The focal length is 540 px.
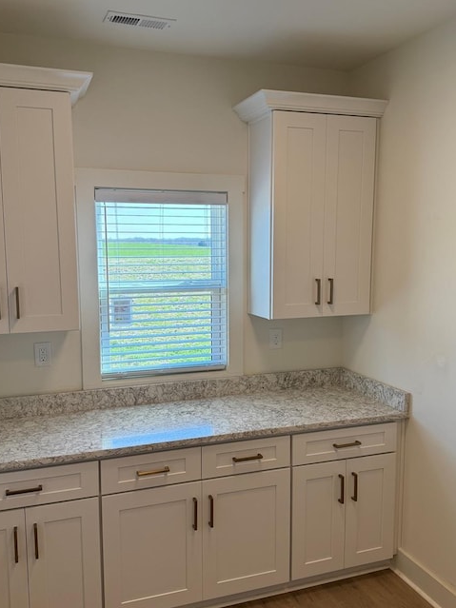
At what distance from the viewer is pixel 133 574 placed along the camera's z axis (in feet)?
7.83

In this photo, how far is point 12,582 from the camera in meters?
2.21

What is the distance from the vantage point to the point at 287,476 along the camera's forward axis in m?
2.60

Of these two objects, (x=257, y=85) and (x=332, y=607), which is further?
(x=257, y=85)

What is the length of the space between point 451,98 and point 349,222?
2.52 ft

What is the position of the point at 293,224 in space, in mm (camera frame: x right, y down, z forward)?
(343, -417, 2818)

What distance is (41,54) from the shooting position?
2.63 meters

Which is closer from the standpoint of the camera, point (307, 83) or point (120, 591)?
point (120, 591)

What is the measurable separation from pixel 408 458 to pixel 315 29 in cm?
217

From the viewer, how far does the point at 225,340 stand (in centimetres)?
310

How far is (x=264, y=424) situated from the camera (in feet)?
8.45

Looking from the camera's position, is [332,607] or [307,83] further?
[307,83]

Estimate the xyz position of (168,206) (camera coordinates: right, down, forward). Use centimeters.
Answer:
(-32, -52, 292)

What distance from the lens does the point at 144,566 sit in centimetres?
240

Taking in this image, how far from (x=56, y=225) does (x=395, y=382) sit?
189cm

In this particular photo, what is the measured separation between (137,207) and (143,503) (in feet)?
4.84

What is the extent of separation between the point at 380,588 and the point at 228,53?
9.45 ft

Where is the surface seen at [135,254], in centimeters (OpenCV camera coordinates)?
(-49, -26, 287)

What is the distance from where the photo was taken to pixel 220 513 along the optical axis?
8.21ft

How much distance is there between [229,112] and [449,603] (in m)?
2.71

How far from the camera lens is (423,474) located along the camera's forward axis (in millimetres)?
2690
